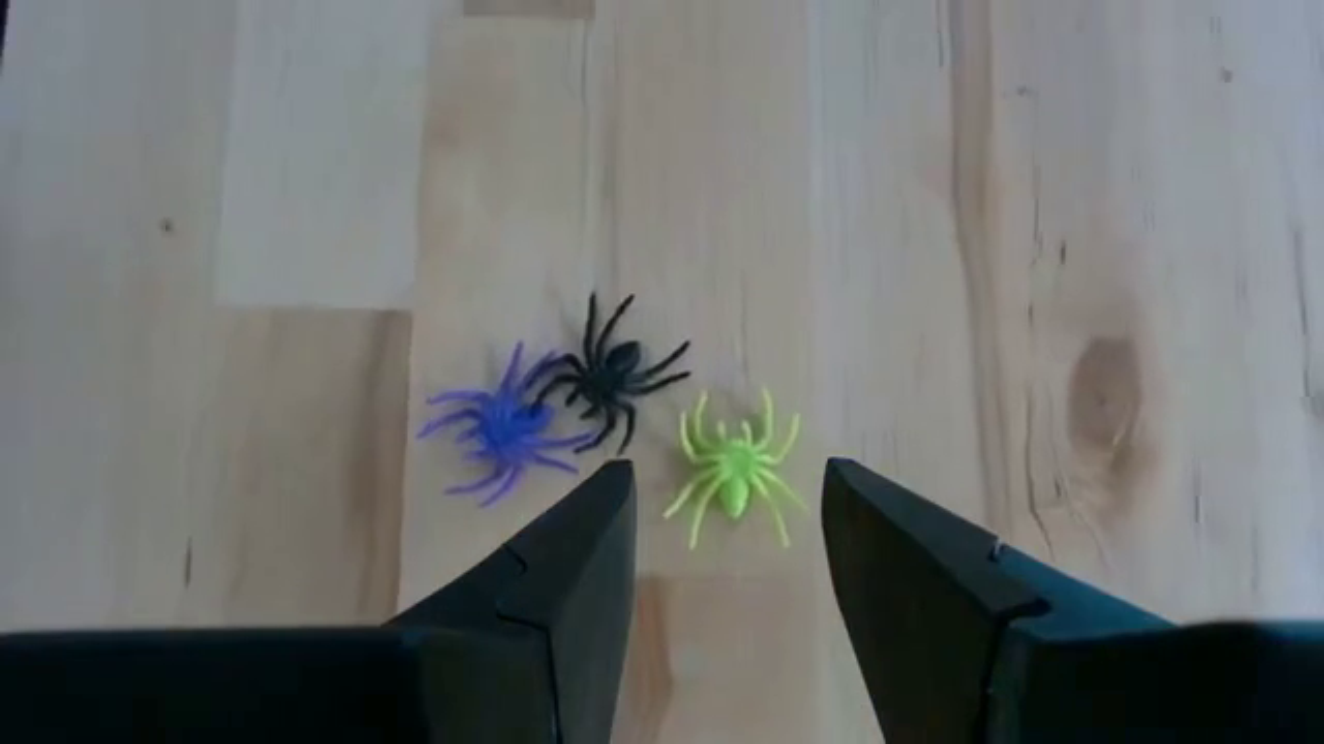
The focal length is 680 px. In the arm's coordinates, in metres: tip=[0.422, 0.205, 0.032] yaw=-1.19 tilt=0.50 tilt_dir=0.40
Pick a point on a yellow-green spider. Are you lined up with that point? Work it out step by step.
Yellow-green spider: at (733, 457)
Spot straight below the gripper: (724, 482)
Error right in the image ≈ 0.002 m
Error up in the image ≈ 0.006 m
Image right, in the arm's axes = (cos(yaw), sin(yaw)) = (cos(-1.19), sin(-1.19)) = (0.372, -0.928)
Image up, in the arm's axes = (-sin(yaw), cos(yaw)) = (0.928, 0.372)
Move = error right · image right + error up · image up = 0.002 · (0.372, -0.928) + 0.006 · (0.928, 0.372) = (0.006, 0.000) m
New position = tip + move = (0.422, 0.205) + (0.006, 0.000) = (0.428, 0.205) m
Length of the move = √(0.006² + 0.000²) = 0.006 m
Lined up (within 0.02 m)? 0.006 < 0.02, so yes
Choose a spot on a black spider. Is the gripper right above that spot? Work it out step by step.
Black spider: at (605, 379)
Spot straight below the gripper: (724, 482)
Error right in the image ≈ -0.027 m
Error up in the image ≈ 0.022 m
Image right, in the arm's axes = (cos(yaw), sin(yaw)) = (cos(-1.19), sin(-1.19)) = (0.372, -0.928)
Image up, in the arm's axes = (-sin(yaw), cos(yaw)) = (0.928, 0.372)
Move = error right · image right + error up · image up = -0.027 · (0.372, -0.928) + 0.022 · (0.928, 0.372) = (0.010, 0.033) m
New position = tip + move = (0.422, 0.205) + (0.010, 0.033) = (0.432, 0.238) m
Length of the move = √(0.010² + 0.033²) = 0.034 m
Lined up (within 0.02 m)? 0.034 ≥ 0.02, so no
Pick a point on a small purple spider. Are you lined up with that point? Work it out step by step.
Small purple spider: at (512, 420)
Spot straight below the gripper: (724, 482)
Error right in the image ≈ -0.046 m
Error up in the image ≈ 0.013 m
Image right, in the arm's axes = (cos(yaw), sin(yaw)) = (cos(-1.19), sin(-1.19)) = (0.372, -0.928)
Image up, in the arm's axes = (-sin(yaw), cos(yaw)) = (0.928, 0.372)
Move = error right · image right + error up · image up = -0.046 · (0.372, -0.928) + 0.013 · (0.928, 0.372) = (-0.005, 0.048) m
New position = tip + move = (0.422, 0.205) + (-0.005, 0.048) = (0.417, 0.253) m
Length of the move = √((-0.005)² + 0.048²) = 0.048 m
Lined up (within 0.02 m)? 0.048 ≥ 0.02, so no
